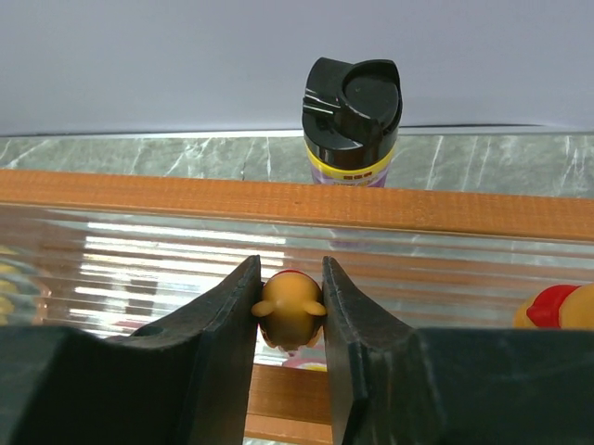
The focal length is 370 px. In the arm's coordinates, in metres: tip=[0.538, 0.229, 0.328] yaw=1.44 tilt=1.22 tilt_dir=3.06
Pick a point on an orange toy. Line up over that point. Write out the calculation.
Orange toy: pixel (290, 316)
Going straight down, the gripper lands at: (333, 320)
Gap right in the picture ≈ 0.004 m
Gap up in the picture ≈ -0.023 m
Picture right, in the arm's axes = (cos(yaw), sin(yaw)) = (cos(1.44), sin(1.44)) = (0.130, 0.991)
Picture up, in the arm's axes = (-sin(yaw), cos(yaw)) = (-0.991, 0.130)
Move = gap right × picture right + gap up × picture up = 0.004 × (0.130, 0.991) + (-0.023) × (-0.991, 0.130) = (0.023, 0.001) m
Target = tip + move = (0.538, 0.229) + (0.023, 0.001) = (0.561, 0.230) m
Length of the move = √(0.023² + 0.001²) = 0.023 m
Lined up before moving (within 0.02 m)? 0.023 ≥ 0.02, so no
